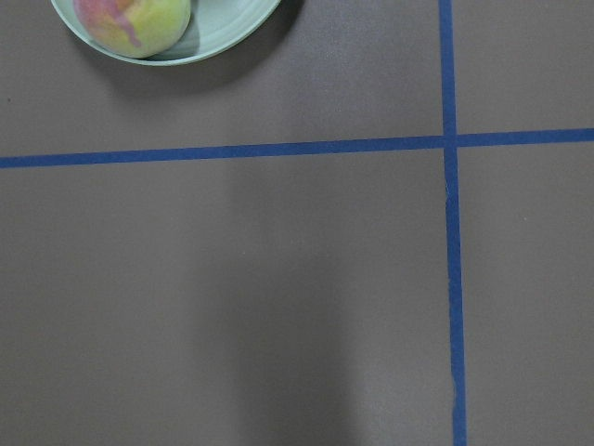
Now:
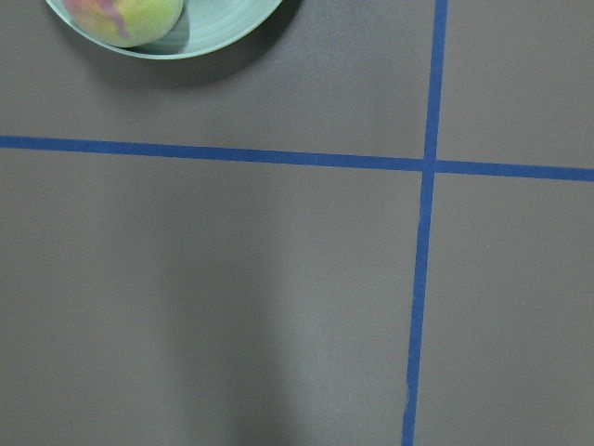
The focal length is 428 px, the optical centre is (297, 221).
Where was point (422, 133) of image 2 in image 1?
[439, 109]
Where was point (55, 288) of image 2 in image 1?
[87, 298]
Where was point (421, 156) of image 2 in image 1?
[441, 132]
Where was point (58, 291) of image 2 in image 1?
[89, 301]
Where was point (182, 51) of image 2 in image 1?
[193, 55]
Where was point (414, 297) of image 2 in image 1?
[450, 281]
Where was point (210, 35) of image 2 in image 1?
[219, 38]
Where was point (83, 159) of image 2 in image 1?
[108, 170]
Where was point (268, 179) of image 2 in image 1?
[286, 172]
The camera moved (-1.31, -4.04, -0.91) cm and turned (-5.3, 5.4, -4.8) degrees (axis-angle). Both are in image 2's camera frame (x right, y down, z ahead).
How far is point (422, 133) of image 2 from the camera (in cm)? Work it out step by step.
Match in image 1: (439, 109)
Lens distortion: small
Without the rotation = (439, 109) rotated by (5.3, -5.4, 4.8) degrees = (409, 80)
Disparity in y = 80 − 133 = -53 px
Pixels from centre = 80 − 221 = -141 px
Depth = (focal length × move down − pixels from centre × move ahead) ÷ disparity = (428 × (-4.04) − (-141) × (-0.91)) ÷ (-53) = (-1729.12 − 128.31) ÷ (-53) = -1857.43 ÷ (-53) = 35.0 cm
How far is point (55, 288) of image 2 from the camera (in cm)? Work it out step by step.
Match in image 1: (87, 298)
Lens distortion: small
Without the rotation = (87, 298) rotated by (5.3, -5.4, 4.8) degrees = (33, 240)
Disparity in y = 240 − 288 = -48 px
Pixels from centre = 240 − 221 = 19 px
Depth = (focal length × move down − pixels from centre × move ahead) ÷ disparity = (428 × (-4.04) − 19 × (-0.91)) ÷ (-48) = (-1729.12 − (-17.29)) ÷ (-48) = -1711.83 ÷ (-48) = 35.7 cm
